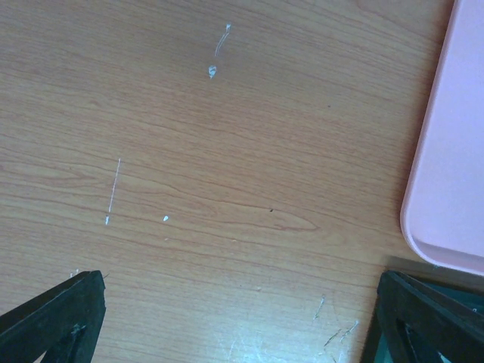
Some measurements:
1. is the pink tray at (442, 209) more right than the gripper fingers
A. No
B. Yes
B
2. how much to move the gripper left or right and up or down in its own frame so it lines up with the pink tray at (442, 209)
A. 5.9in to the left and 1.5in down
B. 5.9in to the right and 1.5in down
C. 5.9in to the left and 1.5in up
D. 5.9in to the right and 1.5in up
B
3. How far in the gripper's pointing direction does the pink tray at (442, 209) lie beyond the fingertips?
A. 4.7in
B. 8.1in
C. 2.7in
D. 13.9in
A
